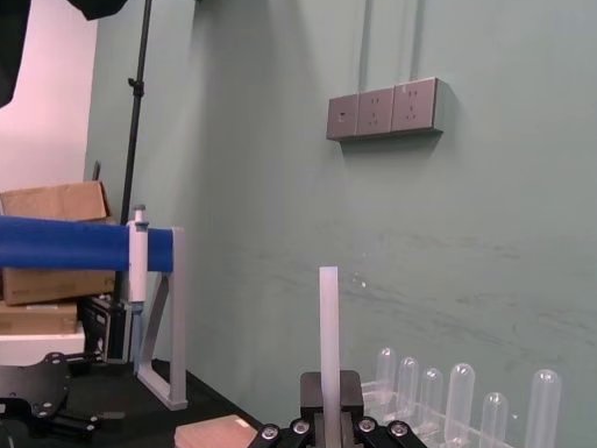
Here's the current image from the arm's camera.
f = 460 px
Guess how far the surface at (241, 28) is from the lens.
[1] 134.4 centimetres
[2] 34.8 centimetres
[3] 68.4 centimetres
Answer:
1
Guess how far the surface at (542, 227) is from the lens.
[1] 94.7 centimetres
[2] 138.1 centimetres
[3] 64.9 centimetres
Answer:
3
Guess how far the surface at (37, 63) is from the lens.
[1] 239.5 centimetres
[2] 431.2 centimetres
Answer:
1
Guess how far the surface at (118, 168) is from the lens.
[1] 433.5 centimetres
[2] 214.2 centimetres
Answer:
2
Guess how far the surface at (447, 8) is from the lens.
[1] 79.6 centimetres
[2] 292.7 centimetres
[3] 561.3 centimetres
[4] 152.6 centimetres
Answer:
1
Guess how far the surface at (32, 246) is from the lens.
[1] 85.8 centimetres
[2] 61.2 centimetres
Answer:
2
